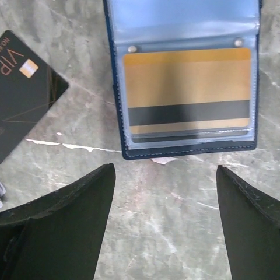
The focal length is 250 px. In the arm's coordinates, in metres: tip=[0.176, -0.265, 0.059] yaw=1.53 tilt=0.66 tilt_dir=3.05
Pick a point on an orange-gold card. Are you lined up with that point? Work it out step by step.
Orange-gold card: at (187, 84)
Where the gripper would land if lowered vertically: (165, 153)
Offset right in the image ≈ 0.015 m
Offset up in the image ≈ 0.050 m
Image right, in the arm's axes = (cos(yaw), sin(yaw)) = (cos(1.53), sin(1.53)) = (0.041, 0.999)
Image up, in the arm's axes = (-sin(yaw), cos(yaw)) = (-0.999, 0.041)
Move = offset right * image right + offset up * image up = 0.015 * (0.041, 0.999) + 0.050 * (-0.999, 0.041) = (-0.049, 0.017) m
New position = tip + move = (0.176, -0.265) + (-0.049, 0.017) = (0.127, -0.248) m
Length of the move = sqrt((-0.049)^2 + 0.017^2) = 0.052 m
Lined up (within 0.02 m)? 0.052 >= 0.02, so no
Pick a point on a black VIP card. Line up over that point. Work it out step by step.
Black VIP card: at (1, 96)
Where the gripper would land if lowered vertically: (165, 153)
Offset right in the image ≈ -0.118 m
Offset up in the image ≈ 0.040 m
Image right, in the arm's axes = (cos(yaw), sin(yaw)) = (cos(1.53), sin(1.53)) = (0.041, 0.999)
Image up, in the arm's axes = (-sin(yaw), cos(yaw)) = (-0.999, 0.041)
Move = offset right * image right + offset up * image up = -0.118 * (0.041, 0.999) + 0.040 * (-0.999, 0.041) = (-0.045, -0.116) m
New position = tip + move = (0.176, -0.265) + (-0.045, -0.116) = (0.131, -0.381) m
Length of the move = sqrt((-0.045)^2 + (-0.116)^2) = 0.124 m
Lined up to begin with (within 0.02 m)? 0.124 >= 0.02, so no
